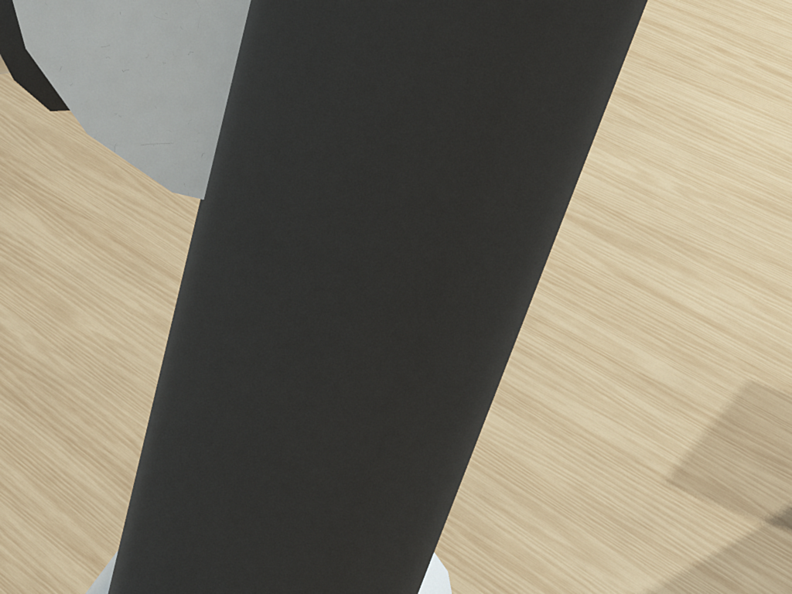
Along the viewing direction, how far away is the spot at pixel (x=789, y=213)?
(a) 2.093 m (b) 1.054 m (c) 1.485 m
(b) 1.054 m

Please determine how far apart the spot at pixel (x=587, y=537) and the spot at pixel (x=789, y=213) are.
(a) 0.341 m (b) 0.081 m (c) 0.166 m (d) 0.040 m
(a) 0.341 m

is the spot at pixel (x=587, y=537) more distant from the lens than the spot at pixel (x=236, y=461)
(a) Yes (b) No
(a) Yes

Give me the depth of the spot at pixel (x=373, y=433).
(a) 0.377 m (b) 0.095 m (c) 0.150 m (d) 0.238 m
(a) 0.377 m

Is the spot at pixel (x=5, y=172) farther from the camera than the spot at pixel (x=305, y=446)?
(a) Yes (b) No
(a) Yes

